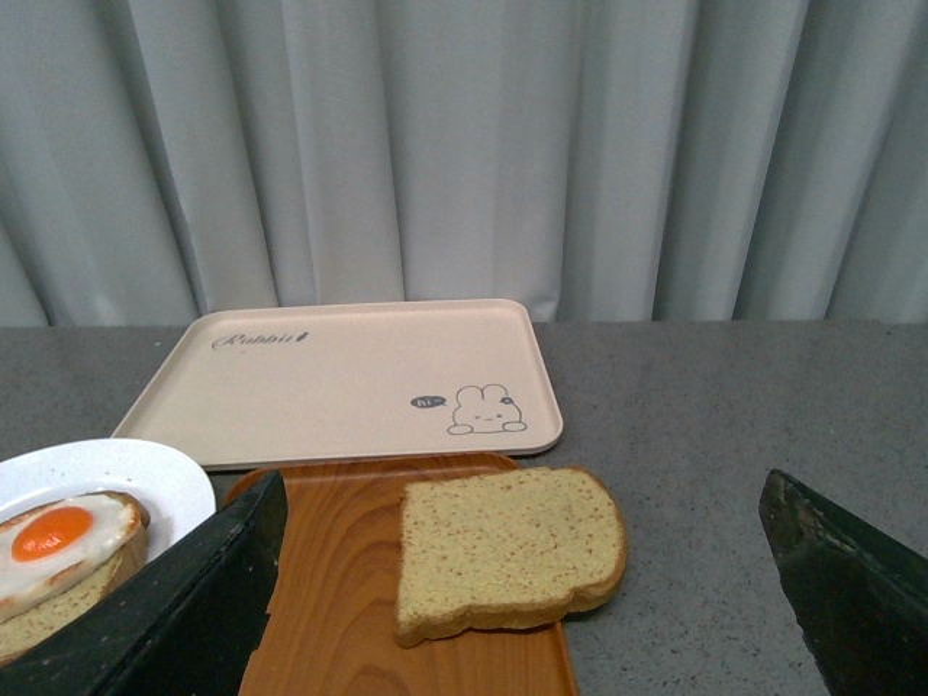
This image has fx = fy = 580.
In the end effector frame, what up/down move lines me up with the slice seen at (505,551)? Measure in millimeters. 212 millimetres down
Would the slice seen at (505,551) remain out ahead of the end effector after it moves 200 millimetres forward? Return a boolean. false
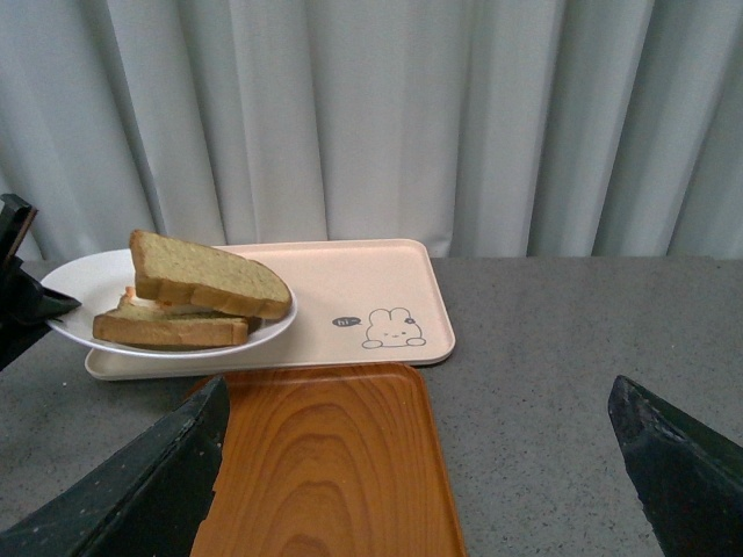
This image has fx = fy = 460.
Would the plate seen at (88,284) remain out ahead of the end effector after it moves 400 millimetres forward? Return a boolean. false
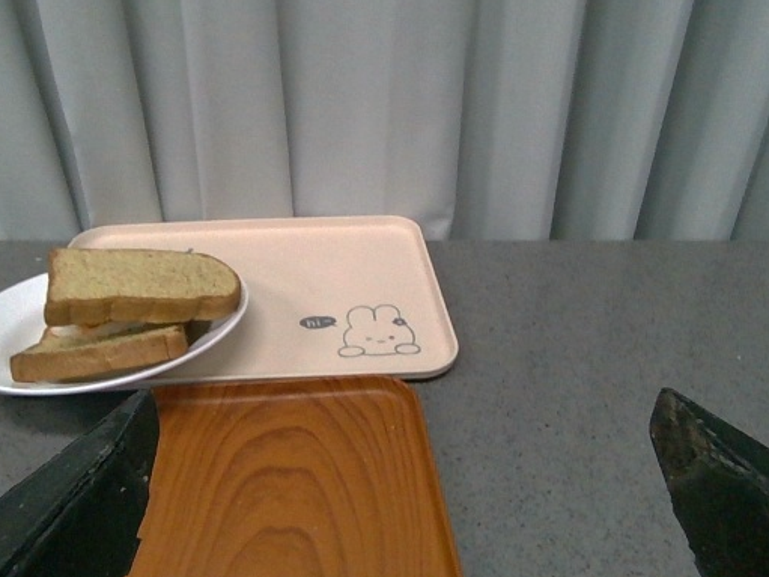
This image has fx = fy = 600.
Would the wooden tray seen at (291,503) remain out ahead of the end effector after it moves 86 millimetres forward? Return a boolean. true
